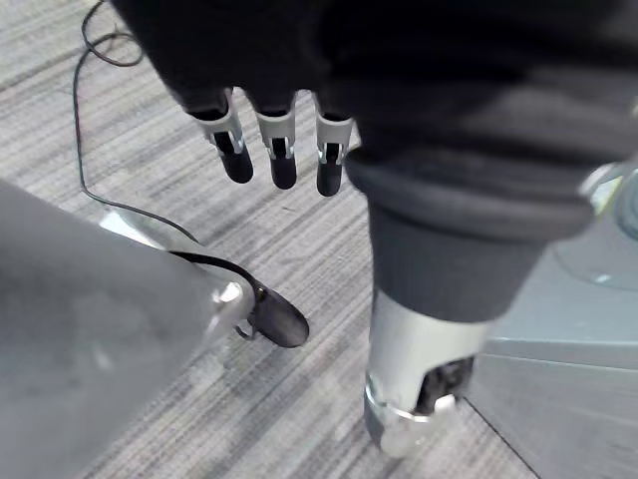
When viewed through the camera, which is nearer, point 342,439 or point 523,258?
point 523,258

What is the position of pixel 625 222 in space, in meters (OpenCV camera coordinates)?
(0.317, -0.028, 0.318)

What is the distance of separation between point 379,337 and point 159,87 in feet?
2.191

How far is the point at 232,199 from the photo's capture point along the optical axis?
1.824 ft

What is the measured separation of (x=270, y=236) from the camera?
55.3 centimetres

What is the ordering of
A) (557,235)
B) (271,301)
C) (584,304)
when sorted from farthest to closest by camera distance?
1. (271,301)
2. (584,304)
3. (557,235)

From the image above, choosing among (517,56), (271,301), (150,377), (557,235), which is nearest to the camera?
(517,56)

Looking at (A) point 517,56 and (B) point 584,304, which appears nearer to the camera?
(A) point 517,56

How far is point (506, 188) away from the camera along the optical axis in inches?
3.11

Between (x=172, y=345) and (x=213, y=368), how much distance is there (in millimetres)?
357

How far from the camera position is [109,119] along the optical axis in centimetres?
54.5

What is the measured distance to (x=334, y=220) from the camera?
0.588 m

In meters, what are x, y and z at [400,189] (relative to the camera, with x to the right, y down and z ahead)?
(0.021, -0.017, 0.086)

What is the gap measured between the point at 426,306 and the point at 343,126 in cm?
11.1

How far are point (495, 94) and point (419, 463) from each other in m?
0.607

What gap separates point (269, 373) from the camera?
49.6 centimetres

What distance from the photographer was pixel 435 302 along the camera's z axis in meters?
0.104

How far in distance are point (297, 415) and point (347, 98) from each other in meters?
0.515

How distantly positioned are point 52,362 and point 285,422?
455mm

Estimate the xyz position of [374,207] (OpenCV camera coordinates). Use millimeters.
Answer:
(16, -14, 100)

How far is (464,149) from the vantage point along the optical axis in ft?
0.253

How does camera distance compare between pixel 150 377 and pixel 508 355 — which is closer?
pixel 150 377

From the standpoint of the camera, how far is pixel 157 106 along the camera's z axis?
571 mm
